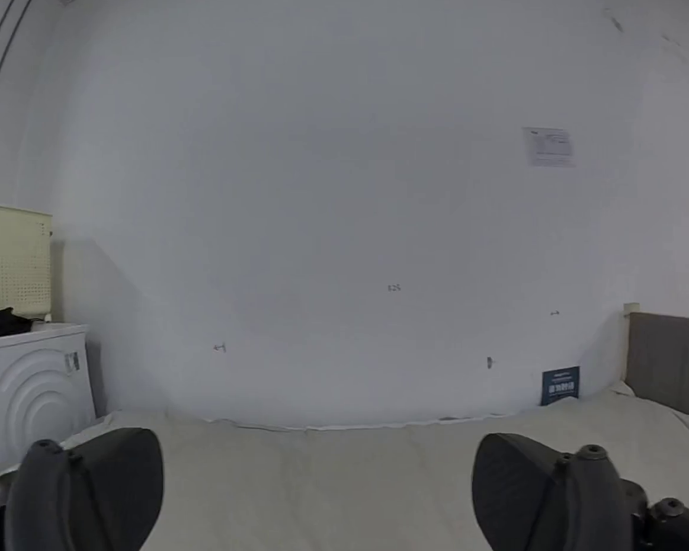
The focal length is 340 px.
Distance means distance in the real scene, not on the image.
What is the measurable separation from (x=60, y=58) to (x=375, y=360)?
2.538 m

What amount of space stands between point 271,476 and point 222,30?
174.7 cm

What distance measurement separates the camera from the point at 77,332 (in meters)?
1.059

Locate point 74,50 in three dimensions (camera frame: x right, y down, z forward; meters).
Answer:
(-1.635, -1.408, 1.308)

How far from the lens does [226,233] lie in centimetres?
119.9

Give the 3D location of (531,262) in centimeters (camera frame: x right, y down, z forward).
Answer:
(68.1, -4.6, 111.6)

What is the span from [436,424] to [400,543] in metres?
0.581

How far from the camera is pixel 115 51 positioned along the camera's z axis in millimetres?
1276

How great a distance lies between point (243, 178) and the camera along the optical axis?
1.199 metres

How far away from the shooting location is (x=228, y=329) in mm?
1188

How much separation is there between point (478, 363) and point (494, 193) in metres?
0.609

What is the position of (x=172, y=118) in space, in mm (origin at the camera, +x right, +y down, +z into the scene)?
(-731, -681, 1230)

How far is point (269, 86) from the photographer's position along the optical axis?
3.929 ft

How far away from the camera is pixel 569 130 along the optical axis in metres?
1.108

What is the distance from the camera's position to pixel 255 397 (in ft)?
3.829

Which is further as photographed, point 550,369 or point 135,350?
point 135,350

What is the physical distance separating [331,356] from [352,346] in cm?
8.2

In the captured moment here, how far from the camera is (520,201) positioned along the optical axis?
112.3 cm

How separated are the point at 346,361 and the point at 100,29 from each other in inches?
90.38
